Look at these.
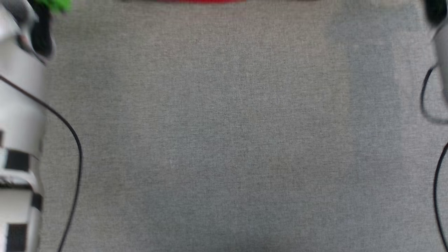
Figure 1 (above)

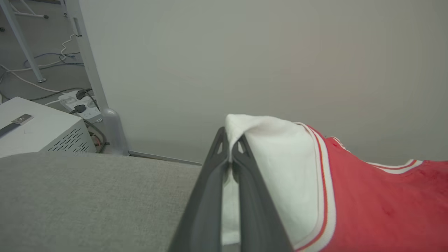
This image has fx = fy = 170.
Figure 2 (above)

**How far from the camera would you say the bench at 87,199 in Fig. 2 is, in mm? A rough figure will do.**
171 mm

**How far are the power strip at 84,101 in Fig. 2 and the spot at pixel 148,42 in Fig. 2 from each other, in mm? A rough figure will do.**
645 mm

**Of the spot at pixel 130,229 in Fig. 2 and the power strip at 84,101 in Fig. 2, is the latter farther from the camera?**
yes

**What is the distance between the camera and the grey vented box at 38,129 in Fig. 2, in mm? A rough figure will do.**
430 mm

